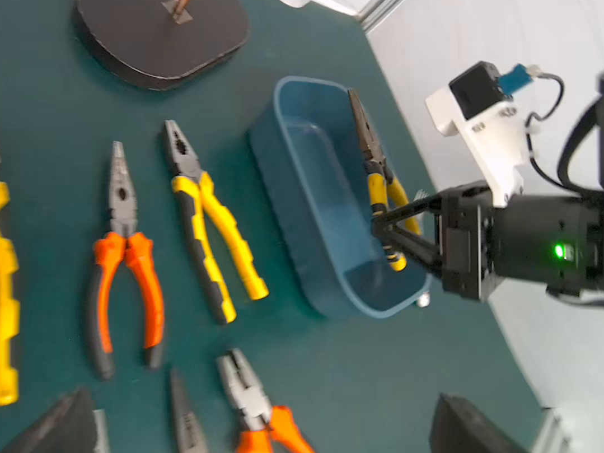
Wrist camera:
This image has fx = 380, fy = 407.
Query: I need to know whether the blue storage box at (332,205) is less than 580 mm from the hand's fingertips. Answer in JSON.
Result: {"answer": true}
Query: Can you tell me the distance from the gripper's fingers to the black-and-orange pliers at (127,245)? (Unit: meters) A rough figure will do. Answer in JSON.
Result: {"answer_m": 0.21}
